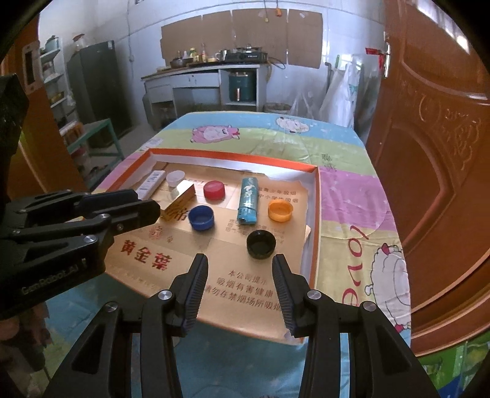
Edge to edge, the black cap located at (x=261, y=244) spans 30 mm.
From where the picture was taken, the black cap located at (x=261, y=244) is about 191 mm away.
